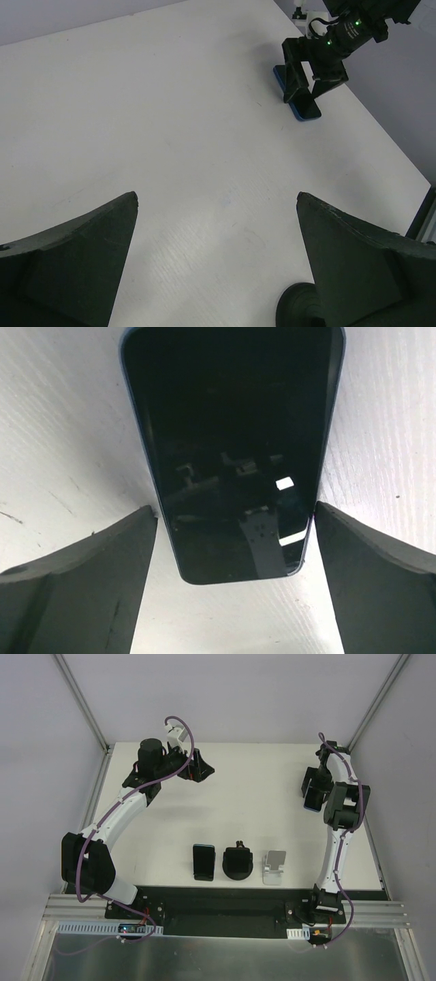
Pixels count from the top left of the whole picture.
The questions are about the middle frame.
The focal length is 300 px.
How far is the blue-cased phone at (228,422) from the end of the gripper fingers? Right now, the blue-cased phone at (228,422) is 2.1 inches from the gripper tips.
